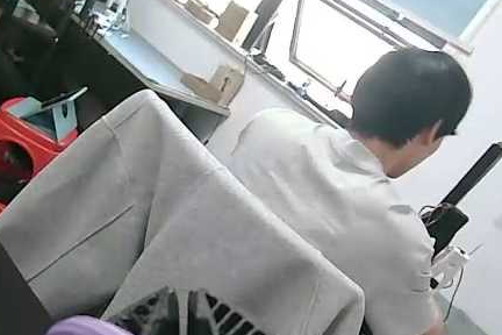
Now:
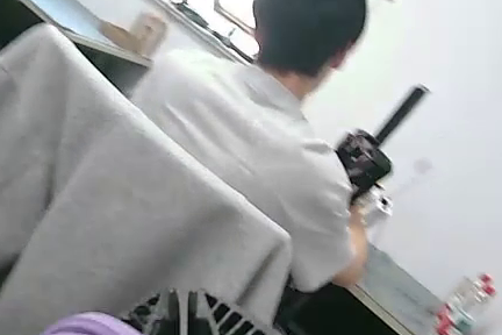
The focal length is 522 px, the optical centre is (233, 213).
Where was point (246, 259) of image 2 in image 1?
[322, 312]
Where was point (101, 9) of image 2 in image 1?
[184, 61]
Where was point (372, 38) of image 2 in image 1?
hidden
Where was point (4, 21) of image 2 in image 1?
[96, 73]
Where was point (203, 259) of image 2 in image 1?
[280, 309]
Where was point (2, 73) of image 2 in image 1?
[107, 132]
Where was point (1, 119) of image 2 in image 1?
[104, 171]
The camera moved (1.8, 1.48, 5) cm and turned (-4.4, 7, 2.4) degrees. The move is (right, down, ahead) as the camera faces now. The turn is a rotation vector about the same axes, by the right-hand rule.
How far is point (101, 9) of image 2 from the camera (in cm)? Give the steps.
Match in image 1: (184, 61)
Lens distortion: small
Corrected for the turn = (184, 61) rotated by (4.4, -7, -2.4) degrees = (109, 16)
Shift in x = 109 − 101 = 8 px, too small to triangulate
Estimated depth ≈ 250.0 cm
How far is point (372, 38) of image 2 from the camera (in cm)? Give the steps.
Match in image 1: hidden, so can't triangulate
Estimated depth ≈ 185.1 cm
